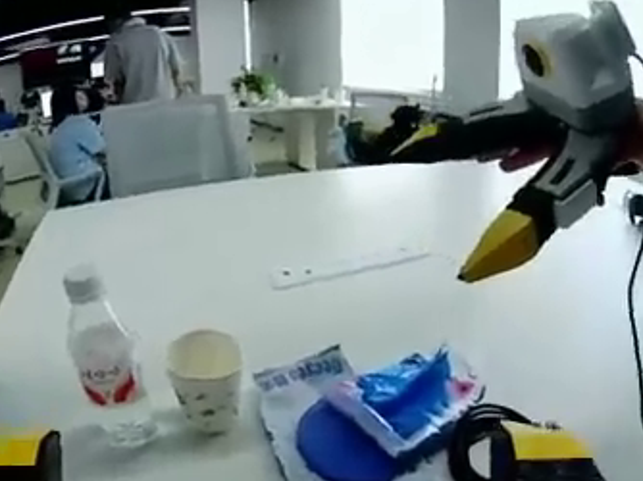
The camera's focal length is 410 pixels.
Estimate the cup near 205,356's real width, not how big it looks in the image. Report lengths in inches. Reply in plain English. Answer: 2.2 in
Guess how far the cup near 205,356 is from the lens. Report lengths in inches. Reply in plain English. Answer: I'd say 14.6 in.
